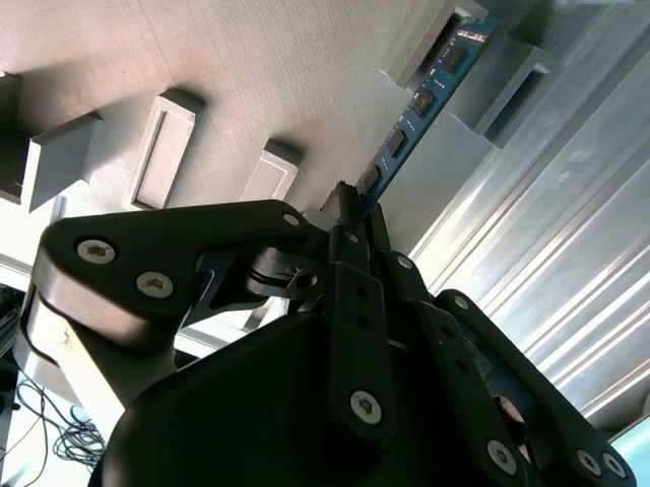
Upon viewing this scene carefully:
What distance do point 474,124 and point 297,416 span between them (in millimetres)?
134

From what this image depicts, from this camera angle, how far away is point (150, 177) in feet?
0.598

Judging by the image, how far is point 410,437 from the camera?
0.072 metres

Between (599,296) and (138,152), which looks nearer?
(138,152)

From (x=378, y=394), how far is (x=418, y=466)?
0.54 inches

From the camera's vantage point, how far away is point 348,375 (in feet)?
0.232

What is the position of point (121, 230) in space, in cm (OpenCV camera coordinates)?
(-4.2, -0.2, 8.4)

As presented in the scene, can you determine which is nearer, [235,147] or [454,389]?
[454,389]

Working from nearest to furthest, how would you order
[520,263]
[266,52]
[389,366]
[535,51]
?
[389,366], [535,51], [266,52], [520,263]

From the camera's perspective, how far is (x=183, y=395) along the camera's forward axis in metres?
0.062

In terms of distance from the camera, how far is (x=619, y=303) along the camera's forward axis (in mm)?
233

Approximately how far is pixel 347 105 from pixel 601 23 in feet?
0.347

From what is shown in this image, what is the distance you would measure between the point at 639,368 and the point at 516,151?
0.611 ft

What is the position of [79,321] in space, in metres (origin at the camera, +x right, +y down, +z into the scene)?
(-0.044, 0.015, 0.073)

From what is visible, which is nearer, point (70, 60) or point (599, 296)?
point (70, 60)

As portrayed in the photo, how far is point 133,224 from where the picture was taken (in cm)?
8.7

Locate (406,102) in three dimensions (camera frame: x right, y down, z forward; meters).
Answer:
(0.036, -0.059, 0.172)

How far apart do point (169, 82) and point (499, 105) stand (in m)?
0.134

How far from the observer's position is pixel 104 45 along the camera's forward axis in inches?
6.38

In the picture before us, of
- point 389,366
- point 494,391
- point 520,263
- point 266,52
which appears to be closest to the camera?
point 389,366

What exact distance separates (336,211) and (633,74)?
14.2 cm

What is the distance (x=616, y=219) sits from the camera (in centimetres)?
20.5

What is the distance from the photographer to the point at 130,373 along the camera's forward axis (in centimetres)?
7.0
